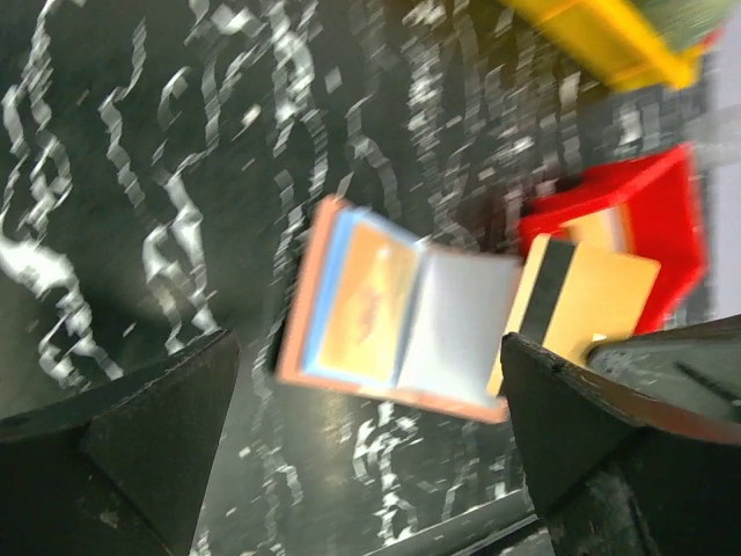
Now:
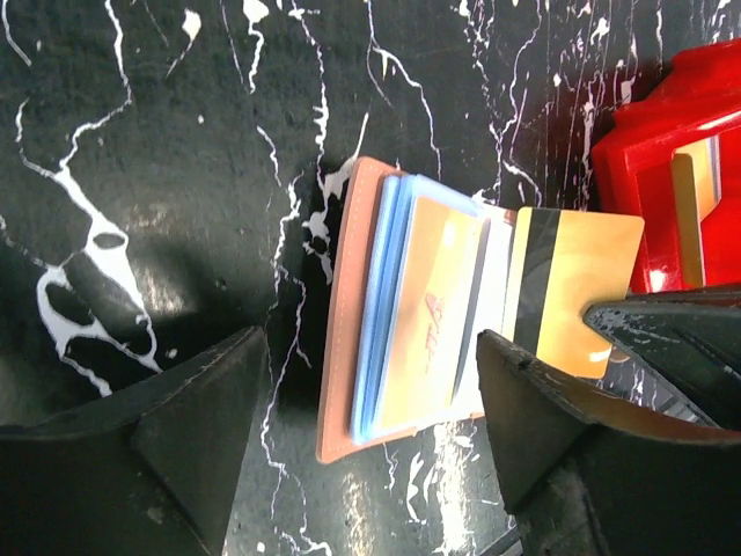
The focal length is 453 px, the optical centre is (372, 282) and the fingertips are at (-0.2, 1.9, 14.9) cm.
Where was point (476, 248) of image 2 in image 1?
[414, 268]
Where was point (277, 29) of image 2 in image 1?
[301, 120]
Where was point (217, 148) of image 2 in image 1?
[250, 187]
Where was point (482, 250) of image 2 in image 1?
[421, 271]
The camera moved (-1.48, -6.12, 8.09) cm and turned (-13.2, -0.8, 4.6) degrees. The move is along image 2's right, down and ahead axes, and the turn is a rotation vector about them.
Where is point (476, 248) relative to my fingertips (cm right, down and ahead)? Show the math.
Same point in image 1: (414, 268)
Lens distortion: small
With the camera's turn undone = (414, 268) rotated by (13.2, 0.8, -4.6) degrees = (416, 157)
Shift in y = 157 - 248 = -91 px
Pixels from centre = 157 - 282 = -125 px
Depth = (focal length · move down - pixels from centre · move ahead) / shift = (453 · (-6.12) - (-125) · 8.09) / (-91) = (-2772.36 - (-1011.25)) / (-91) = -1761.11 / (-91) = 19.4 cm
Right of the camera = (x - centre x) · depth / focal length = (476 - 372) · 19.4 / 453 = 4.5 cm
Down from the camera = (y - centre y) · depth / focal length = (248 - 282) · 19.4 / 453 = -1.5 cm
Offset = (right, down, depth) - fingertips = (4.5, -1.5, 19.4) - (-0.2, 1.9, 14.9) = (4.7, -3.4, 4.5) cm
Between the fingers? no
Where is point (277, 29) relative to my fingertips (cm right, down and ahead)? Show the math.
Same point in image 1: (301, 120)
Lens distortion: small
With the camera's turn undone = (301, 120) rotated by (13.2, 0.8, -4.6) degrees = (281, -3)
Shift in y = -3 - 29 = -32 px
Pixels from centre = -3 - 282 = -285 px
Depth = (focal length · move down - pixels from centre · move ahead) / shift = (453 · (-6.12) - (-285) · 8.09) / (-32) = (-2772.36 - (-2305.65)) / (-32) = -466.71 / (-32) = 14.6 cm
Right of the camera = (x - centre x) · depth / focal length = (277 - 372) · 14.6 / 453 = -3.1 cm
Down from the camera = (y - centre y) · depth / focal length = (29 - 282) · 14.6 / 453 = -8.2 cm
Offset = (right, down, depth) - fingertips = (-3.1, -8.2, 14.6) - (-0.2, 1.9, 14.9) = (-2.9, -10.1, -0.3) cm
Between the fingers? no
